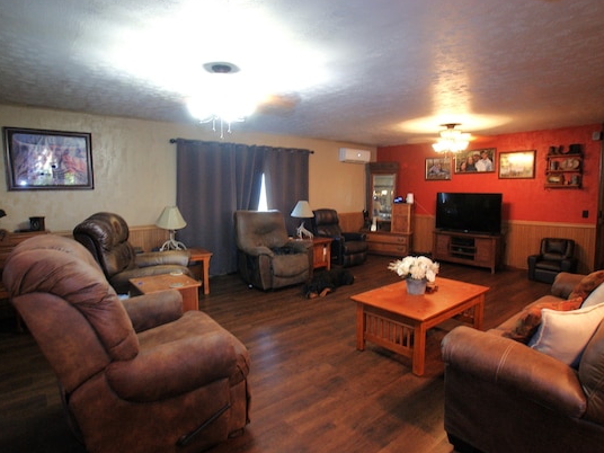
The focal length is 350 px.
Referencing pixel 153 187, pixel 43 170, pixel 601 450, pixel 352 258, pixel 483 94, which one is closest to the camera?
pixel 601 450

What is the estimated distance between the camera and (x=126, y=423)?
1621 millimetres

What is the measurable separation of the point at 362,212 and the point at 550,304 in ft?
19.3

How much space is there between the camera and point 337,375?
2644 millimetres

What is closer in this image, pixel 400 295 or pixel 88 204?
pixel 400 295

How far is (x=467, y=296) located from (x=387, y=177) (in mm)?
4972

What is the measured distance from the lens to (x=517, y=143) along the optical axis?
19.4 feet

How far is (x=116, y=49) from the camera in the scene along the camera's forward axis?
2340 millimetres

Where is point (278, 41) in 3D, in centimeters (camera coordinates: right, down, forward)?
(-14, -116, 221)

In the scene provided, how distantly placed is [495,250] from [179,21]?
5657mm

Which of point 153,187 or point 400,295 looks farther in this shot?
point 153,187

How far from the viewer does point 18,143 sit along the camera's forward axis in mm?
3942

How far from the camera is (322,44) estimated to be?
7.44ft

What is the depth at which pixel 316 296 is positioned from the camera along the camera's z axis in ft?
14.7

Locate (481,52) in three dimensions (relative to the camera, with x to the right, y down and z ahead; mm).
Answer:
(1227, -1189, 2423)

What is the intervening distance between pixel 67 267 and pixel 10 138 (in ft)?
11.4

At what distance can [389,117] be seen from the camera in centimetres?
464

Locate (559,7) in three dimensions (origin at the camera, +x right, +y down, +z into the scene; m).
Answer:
(1.30, -1.11, 1.79)

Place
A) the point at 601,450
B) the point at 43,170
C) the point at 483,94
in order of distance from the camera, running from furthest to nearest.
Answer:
the point at 43,170 > the point at 483,94 > the point at 601,450

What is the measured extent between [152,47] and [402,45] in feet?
5.39

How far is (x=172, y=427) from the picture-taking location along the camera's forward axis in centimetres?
172

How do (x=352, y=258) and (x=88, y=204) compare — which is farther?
(x=352, y=258)

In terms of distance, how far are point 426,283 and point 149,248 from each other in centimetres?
372
